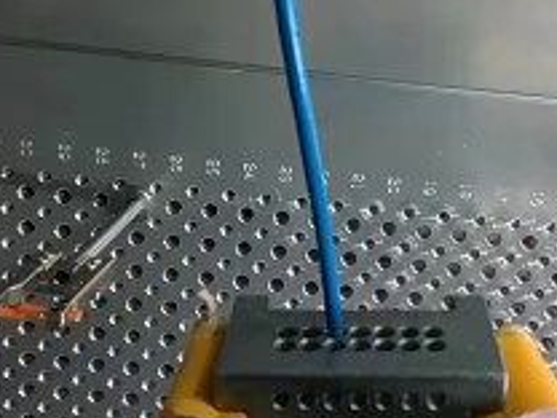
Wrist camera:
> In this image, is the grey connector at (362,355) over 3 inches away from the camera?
yep
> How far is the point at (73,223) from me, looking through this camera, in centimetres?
I'd estimate 45.9 centimetres.
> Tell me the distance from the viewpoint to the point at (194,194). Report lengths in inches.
Somewhere near 17.8 inches.
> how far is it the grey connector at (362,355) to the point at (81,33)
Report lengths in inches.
My estimate is 14.0 inches.
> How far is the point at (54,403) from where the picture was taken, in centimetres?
48.9 centimetres from the camera.
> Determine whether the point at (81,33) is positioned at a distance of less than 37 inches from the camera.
yep
